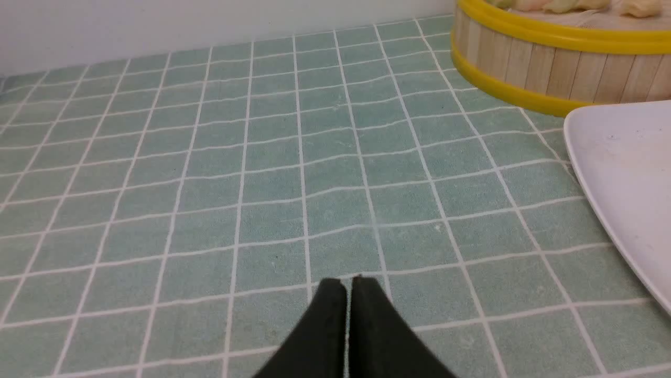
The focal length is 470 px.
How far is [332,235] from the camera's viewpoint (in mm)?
318

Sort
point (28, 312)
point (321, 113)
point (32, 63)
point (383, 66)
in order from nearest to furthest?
1. point (28, 312)
2. point (321, 113)
3. point (383, 66)
4. point (32, 63)

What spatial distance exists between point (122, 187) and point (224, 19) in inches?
9.99

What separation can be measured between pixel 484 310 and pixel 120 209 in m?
0.269

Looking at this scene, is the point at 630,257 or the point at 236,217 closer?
the point at 630,257

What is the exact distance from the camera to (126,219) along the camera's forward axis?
1.149 ft

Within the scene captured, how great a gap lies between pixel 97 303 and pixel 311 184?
6.40 inches

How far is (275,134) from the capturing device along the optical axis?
41.4 centimetres

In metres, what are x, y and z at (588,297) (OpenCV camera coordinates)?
(0.140, 0.057, 0.265)

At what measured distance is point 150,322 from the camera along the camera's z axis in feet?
0.924

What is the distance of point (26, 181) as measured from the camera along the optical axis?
1.300 feet

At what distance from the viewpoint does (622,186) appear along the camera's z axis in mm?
318

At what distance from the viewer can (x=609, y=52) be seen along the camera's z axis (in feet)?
1.120

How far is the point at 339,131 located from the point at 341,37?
18.7cm

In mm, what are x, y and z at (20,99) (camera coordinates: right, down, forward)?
(-338, -102, 508)

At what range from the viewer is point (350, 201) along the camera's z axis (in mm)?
341

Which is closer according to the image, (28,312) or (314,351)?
(314,351)

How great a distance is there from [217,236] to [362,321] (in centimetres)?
25.1

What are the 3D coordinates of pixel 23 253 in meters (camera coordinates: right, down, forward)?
(-0.220, 0.041, 0.334)

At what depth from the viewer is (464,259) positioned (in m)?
0.293

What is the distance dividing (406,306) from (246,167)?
0.181m

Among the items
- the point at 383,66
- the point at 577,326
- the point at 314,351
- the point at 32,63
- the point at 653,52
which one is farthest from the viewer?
the point at 32,63

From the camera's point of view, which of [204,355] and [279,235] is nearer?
[204,355]
